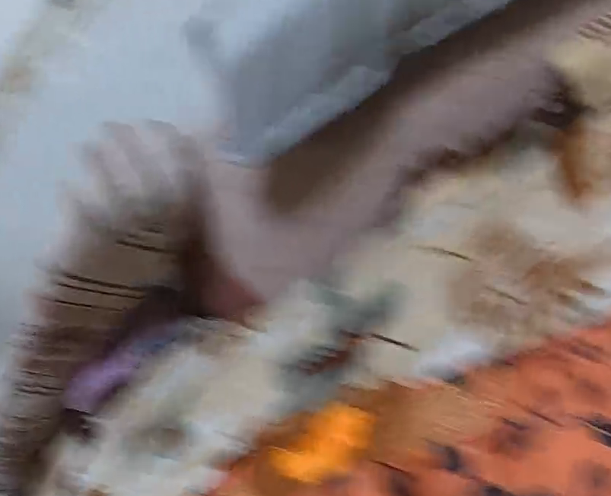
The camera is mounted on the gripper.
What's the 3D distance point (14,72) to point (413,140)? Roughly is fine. 27 inches
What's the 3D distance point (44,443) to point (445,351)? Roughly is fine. 26 inches
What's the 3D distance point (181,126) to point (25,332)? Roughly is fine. 18 inches
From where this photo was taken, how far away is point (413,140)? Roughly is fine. 20 inches
